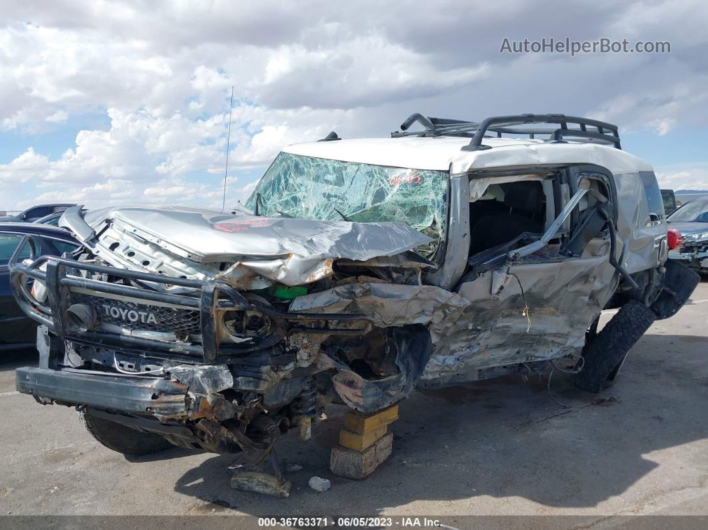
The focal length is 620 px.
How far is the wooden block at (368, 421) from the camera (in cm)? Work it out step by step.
Edges: (343, 425), (398, 417)
Real size ≈ 35.8 cm
Size in pixels = √((398 - 343)² + (425 - 417)²) = 56 px
Depth = focal length × real size / size in pixels = 620 × 35.8 / 56 = 396.4 cm
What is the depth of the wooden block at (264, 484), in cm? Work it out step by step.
Edges: (230, 478), (290, 488)
Real size ≈ 36.3 cm
Size in pixels = √((290 - 230)² + (488 - 478)²) = 61 px
Depth = focal length × real size / size in pixels = 620 × 36.3 / 61 = 369.0 cm
